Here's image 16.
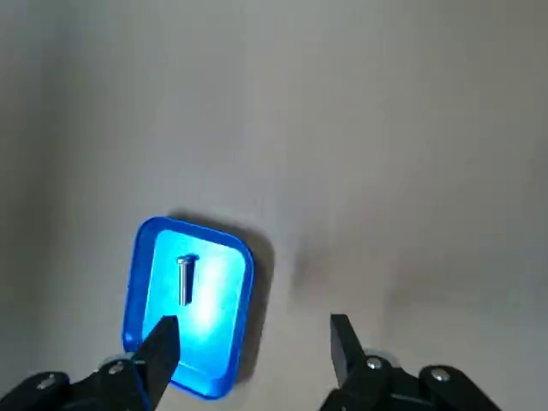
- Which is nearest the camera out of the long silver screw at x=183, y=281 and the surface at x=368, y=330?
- The surface at x=368, y=330.
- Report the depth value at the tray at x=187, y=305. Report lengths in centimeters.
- 22.3 cm.
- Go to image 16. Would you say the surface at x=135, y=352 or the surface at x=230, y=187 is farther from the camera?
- The surface at x=230, y=187.
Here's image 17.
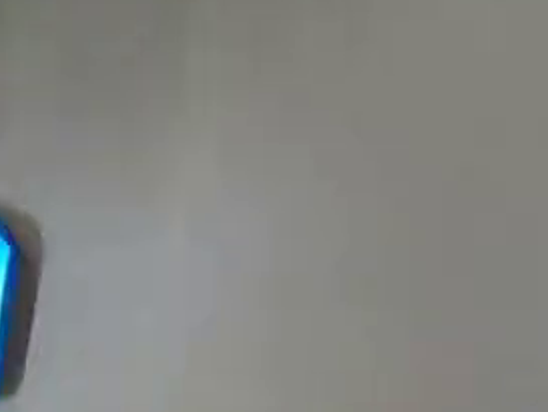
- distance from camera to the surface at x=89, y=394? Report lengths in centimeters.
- 40.4 cm.
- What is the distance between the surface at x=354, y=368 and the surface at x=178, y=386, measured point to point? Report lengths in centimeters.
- 9.2 cm.
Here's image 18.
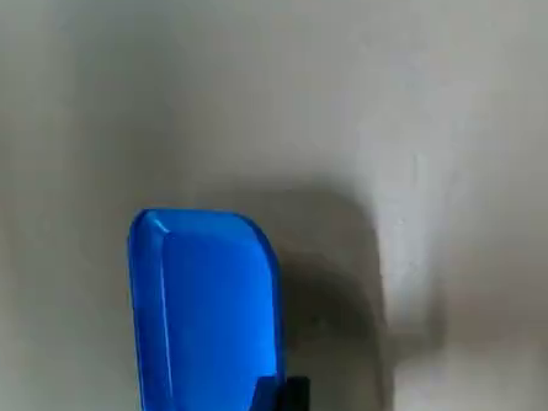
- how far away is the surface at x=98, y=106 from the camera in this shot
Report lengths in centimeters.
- 24.0 cm.
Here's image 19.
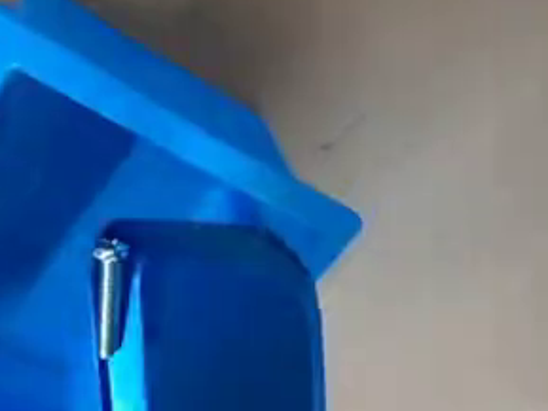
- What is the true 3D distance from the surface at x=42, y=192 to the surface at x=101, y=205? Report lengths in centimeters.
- 2.1 cm.
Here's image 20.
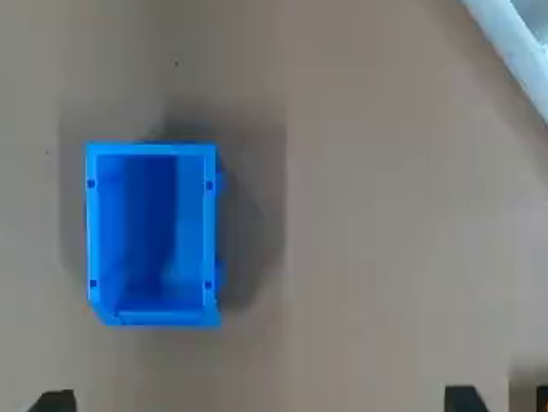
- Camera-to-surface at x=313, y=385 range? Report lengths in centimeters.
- 64.2 cm.
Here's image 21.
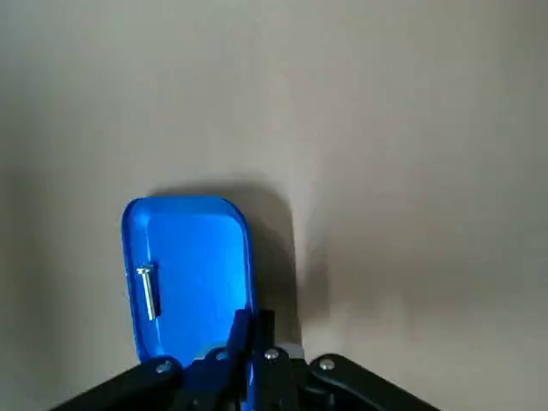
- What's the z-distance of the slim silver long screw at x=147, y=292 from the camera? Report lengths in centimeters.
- 18.0 cm.
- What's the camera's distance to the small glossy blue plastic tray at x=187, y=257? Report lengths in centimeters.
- 17.3 cm.
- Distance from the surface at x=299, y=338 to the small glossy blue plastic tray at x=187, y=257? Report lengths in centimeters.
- 6.9 cm.
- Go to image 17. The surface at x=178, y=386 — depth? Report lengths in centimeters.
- 39.0 cm.
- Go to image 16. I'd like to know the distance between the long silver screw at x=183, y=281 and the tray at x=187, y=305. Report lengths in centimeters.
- 2.0 cm.
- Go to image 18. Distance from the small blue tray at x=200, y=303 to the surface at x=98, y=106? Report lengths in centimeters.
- 12.2 cm.
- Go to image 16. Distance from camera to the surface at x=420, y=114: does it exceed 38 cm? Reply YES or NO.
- NO.
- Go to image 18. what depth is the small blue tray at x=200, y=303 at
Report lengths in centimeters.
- 17.2 cm.
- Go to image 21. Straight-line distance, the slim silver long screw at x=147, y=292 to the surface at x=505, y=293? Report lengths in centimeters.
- 16.7 cm.
